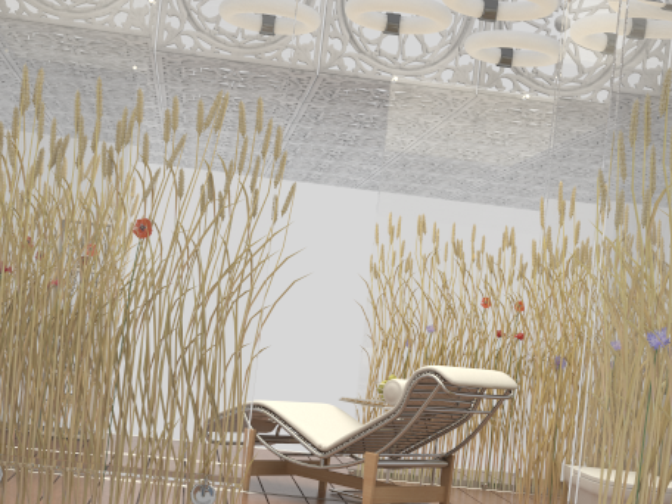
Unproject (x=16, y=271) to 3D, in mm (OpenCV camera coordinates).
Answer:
(-1099, 69, 4504)

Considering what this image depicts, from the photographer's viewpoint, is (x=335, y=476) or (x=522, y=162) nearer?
(x=335, y=476)

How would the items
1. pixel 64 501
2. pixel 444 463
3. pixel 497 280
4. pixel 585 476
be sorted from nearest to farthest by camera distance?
pixel 585 476 → pixel 64 501 → pixel 444 463 → pixel 497 280

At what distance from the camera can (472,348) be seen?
8.48m

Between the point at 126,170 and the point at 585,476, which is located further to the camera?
the point at 126,170

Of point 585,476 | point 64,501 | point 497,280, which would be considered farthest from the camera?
point 497,280

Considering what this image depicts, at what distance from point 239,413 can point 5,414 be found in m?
0.80

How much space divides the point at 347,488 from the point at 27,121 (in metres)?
3.85

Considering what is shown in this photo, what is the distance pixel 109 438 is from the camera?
14.8 ft

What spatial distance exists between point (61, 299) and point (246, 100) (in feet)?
3.11

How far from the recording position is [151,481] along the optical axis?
4.52 meters

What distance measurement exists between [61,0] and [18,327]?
1.14m

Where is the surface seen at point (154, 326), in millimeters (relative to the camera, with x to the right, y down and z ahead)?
(-634, 260, 4547)

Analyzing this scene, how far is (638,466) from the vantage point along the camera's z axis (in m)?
3.43

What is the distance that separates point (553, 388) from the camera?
19.6ft

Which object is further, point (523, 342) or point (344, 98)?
point (344, 98)

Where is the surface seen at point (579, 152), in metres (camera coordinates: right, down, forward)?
(1.12, -0.46, 6.04)

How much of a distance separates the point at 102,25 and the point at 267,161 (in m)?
0.74

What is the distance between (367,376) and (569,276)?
2.63 m

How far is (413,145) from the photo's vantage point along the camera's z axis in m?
8.50

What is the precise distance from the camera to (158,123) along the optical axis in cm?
458

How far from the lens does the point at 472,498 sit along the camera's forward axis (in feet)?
25.9

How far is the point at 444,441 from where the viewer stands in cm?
843
